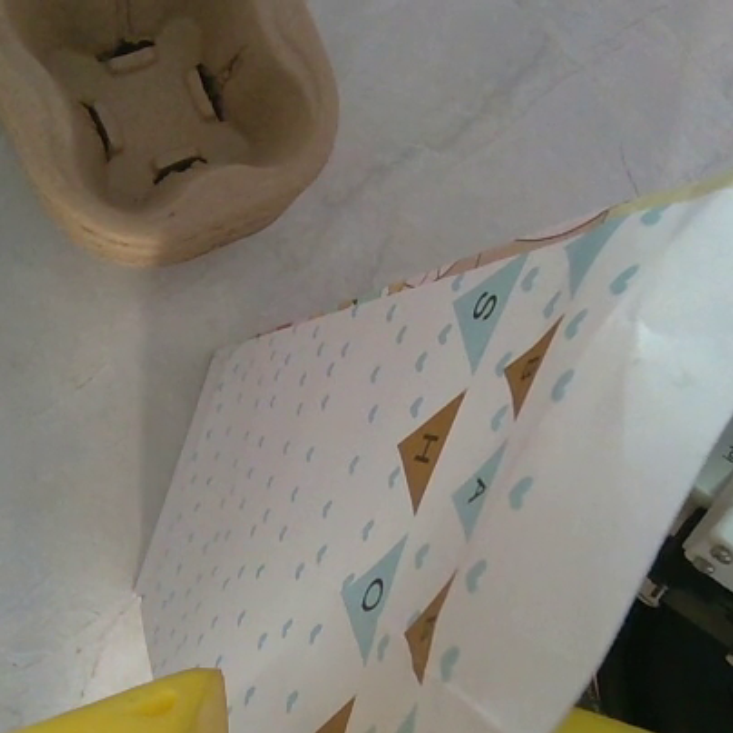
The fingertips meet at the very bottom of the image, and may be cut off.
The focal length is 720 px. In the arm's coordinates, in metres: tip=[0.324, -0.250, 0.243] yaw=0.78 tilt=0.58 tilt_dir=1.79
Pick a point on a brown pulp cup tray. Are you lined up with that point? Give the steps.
Brown pulp cup tray: pixel (167, 122)
Spot straight below the gripper: (287, 669)
Gap right in the picture ≈ 0.001 m
Gap up in the picture ≈ 0.158 m
Picture right, in the arm's axes = (cos(yaw), sin(yaw)) = (cos(0.78), sin(0.78)) = (0.711, 0.703)
Picture up, in the arm's axes = (-sin(yaw), cos(yaw)) = (-0.703, 0.711)
Move = gap right * picture right + gap up * picture up = 0.001 * (0.711, 0.703) + 0.158 * (-0.703, 0.711) = (-0.110, 0.113) m
Target = tip + move = (0.324, -0.250) + (-0.110, 0.113) = (0.214, -0.137) m
Length of the move = sqrt((-0.110)^2 + 0.113^2) = 0.158 m
Lined up (within 0.02 m)? 0.158 >= 0.02, so no
